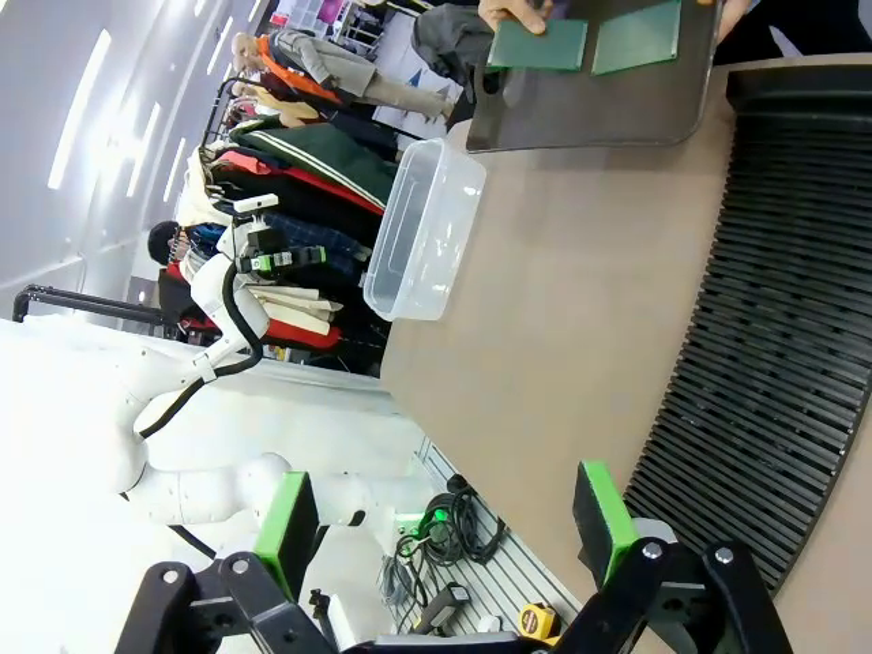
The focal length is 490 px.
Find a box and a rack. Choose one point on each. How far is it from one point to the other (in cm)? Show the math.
Box: pixel (423, 225), depth: about 78.5 cm
Rack: pixel (763, 341), depth: about 32.9 cm
Gap across the image: about 33.5 cm
Depth gap = 78.5 - 32.9 = 45.6 cm
Total distance = sqrt(gap across the image^2 + depth gap^2) = sqrt(33.5^2 + 45.6^2) = 56.6 cm
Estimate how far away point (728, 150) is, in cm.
40.0
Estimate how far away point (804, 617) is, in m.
0.240
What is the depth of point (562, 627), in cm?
61.8
